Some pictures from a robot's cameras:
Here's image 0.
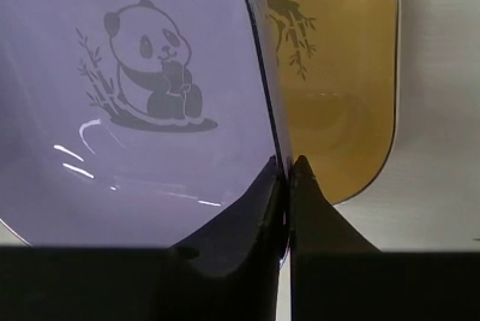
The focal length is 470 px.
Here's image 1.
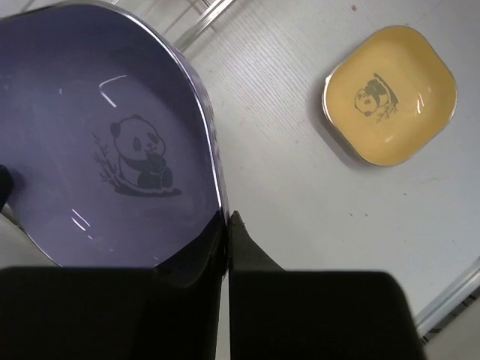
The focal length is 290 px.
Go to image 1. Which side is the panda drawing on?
Left
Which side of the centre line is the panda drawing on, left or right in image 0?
Left
